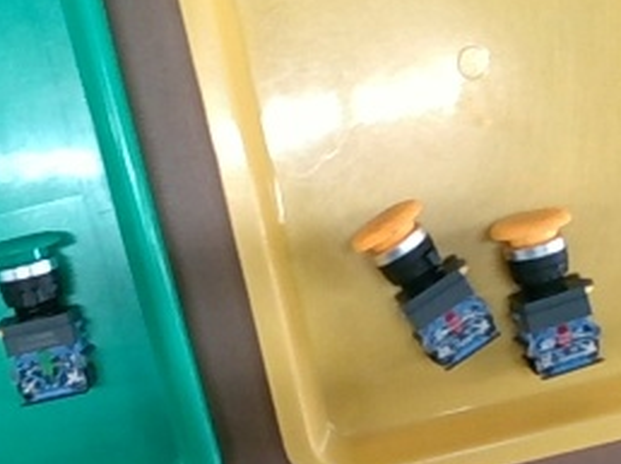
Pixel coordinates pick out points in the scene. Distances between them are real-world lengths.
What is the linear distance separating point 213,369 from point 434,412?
0.379ft

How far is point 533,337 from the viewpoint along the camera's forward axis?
0.45 metres

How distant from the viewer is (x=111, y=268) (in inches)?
18.16

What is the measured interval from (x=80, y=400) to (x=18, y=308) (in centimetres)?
5.9

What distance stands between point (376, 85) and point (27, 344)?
20.9 centimetres

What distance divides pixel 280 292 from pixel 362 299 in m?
0.05

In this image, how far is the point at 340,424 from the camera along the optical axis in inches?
18.57

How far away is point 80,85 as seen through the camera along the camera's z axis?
0.46 m

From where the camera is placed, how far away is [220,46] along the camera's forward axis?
0.43m

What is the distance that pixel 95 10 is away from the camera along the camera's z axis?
0.43m

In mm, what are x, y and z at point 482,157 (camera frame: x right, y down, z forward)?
(85, -36, 468)

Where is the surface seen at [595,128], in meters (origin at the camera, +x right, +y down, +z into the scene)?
(0.142, -0.051, 0.470)

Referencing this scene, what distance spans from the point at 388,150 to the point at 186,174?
0.329ft

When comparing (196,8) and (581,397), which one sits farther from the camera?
(581,397)

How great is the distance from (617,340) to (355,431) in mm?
143

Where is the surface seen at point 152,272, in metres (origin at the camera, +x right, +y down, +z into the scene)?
(-0.075, 0.020, 0.443)

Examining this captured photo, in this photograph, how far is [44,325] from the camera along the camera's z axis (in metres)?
0.43

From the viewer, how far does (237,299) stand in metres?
0.47

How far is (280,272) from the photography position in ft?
1.48
